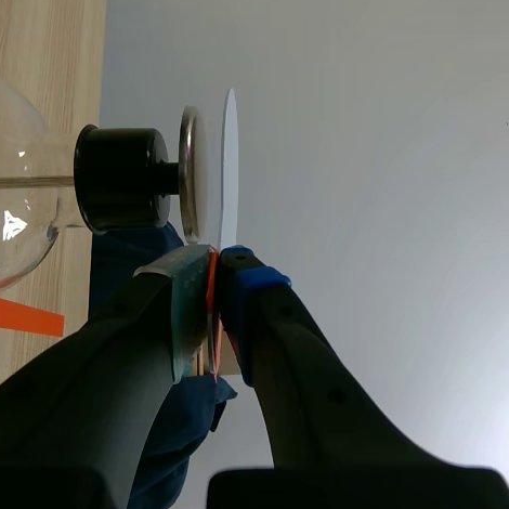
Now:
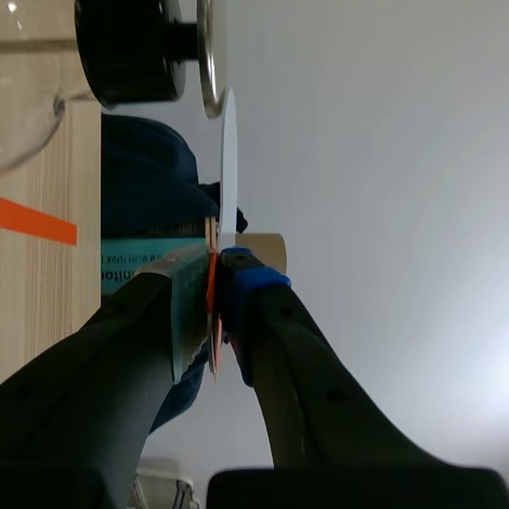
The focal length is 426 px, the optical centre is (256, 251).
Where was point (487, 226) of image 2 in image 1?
[470, 299]
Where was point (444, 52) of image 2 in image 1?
[412, 140]
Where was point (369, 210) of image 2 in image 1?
[354, 287]
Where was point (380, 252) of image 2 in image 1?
[367, 328]
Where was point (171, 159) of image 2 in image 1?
[158, 247]
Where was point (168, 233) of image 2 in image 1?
hidden
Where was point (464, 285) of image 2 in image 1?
[453, 358]
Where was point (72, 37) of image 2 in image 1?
[69, 175]
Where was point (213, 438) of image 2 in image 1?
out of view
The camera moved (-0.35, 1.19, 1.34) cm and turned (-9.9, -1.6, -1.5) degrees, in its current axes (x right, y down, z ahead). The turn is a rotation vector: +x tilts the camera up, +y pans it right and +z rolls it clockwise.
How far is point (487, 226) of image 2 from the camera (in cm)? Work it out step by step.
Match in image 1: (470, 299)
Lens distortion: small
Corrected for the turn = (470, 299) rotated by (9.9, 1.6, 1.5) degrees = (483, 231)
Disparity in y = 231 - 226 = 5 px, too small to triangulate
Estimated depth: about 101.6 cm
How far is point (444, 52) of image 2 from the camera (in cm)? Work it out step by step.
Match in image 1: (412, 140)
Lens distortion: small
Corrected for the turn = (412, 140) rotated by (9.9, 1.6, 1.5) degrees = (440, 60)
Disparity in y = 60 - 52 = 8 px, too small to triangulate
Estimated depth: about 76.8 cm
